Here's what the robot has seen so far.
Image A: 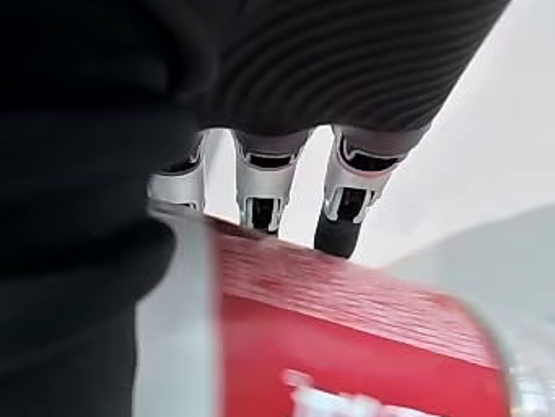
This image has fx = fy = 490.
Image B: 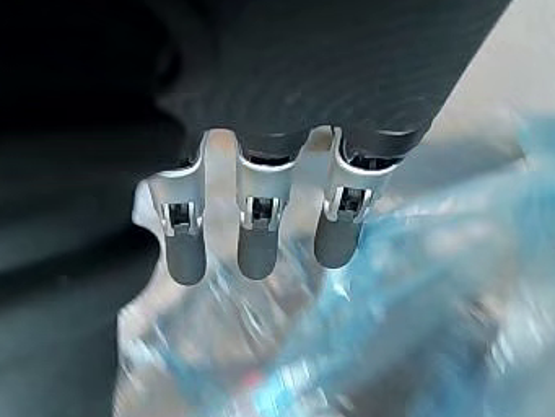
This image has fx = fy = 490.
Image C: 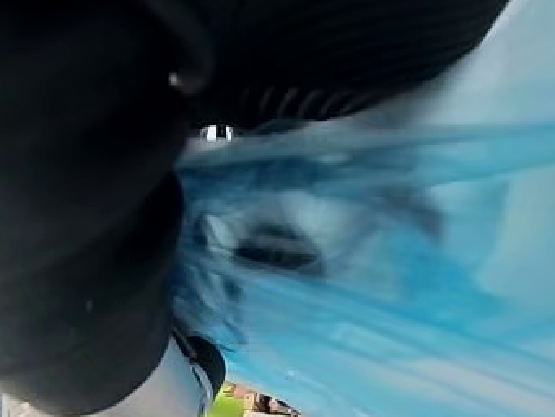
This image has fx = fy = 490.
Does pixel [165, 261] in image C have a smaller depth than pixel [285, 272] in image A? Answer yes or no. Yes.
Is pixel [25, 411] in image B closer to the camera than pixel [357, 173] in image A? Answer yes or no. Yes.
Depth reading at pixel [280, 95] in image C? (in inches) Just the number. 3
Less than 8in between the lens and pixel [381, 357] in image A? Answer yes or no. Yes.
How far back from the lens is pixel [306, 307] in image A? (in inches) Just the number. 4
